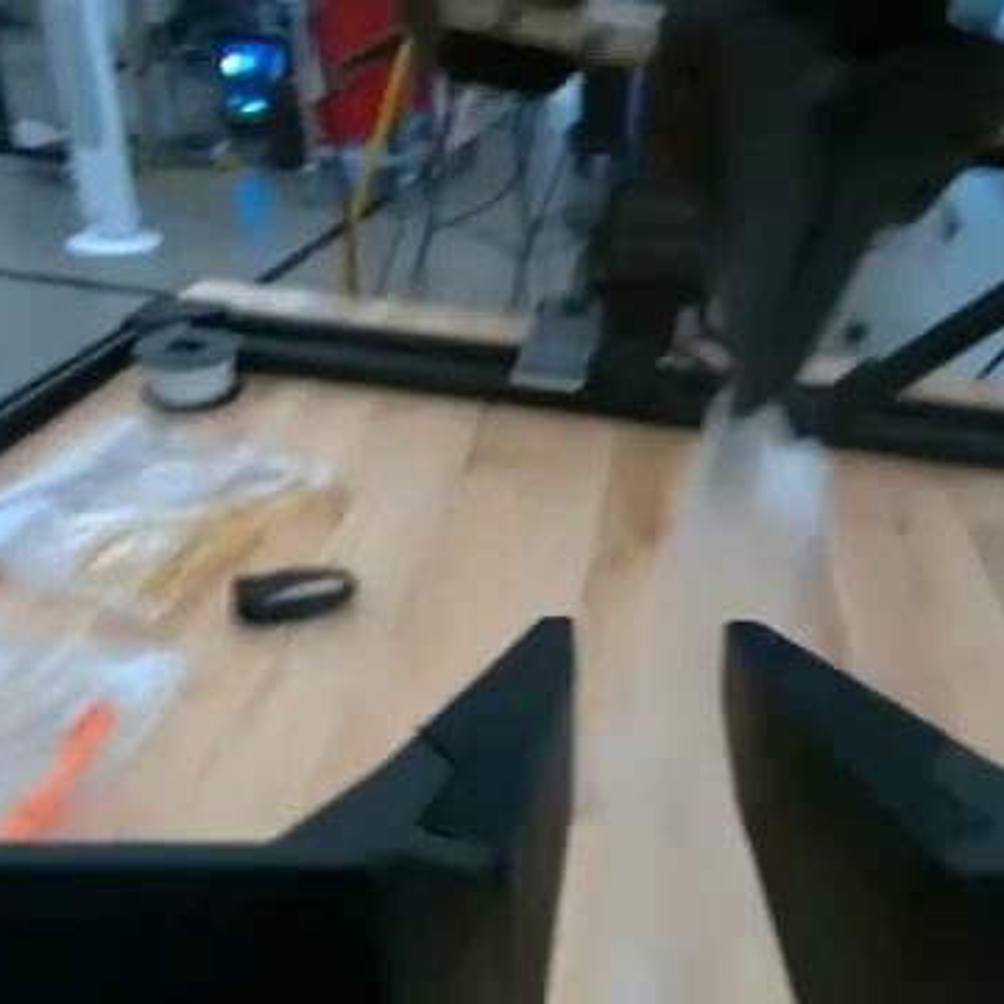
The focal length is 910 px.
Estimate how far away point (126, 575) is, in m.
0.447
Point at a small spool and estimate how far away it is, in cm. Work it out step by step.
Location: (185, 358)
Opposite edges: (144, 370), (236, 364)
Span in the image = sqrt((236 - 144)**2 + (370 - 364)**2) = 92 px
True span ~ 5.8 cm
Depth = focal length * true span / span in the image = 910 * 5.8 / 92 = 57.4 cm
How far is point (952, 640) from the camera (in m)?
0.460
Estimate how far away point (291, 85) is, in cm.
386.3
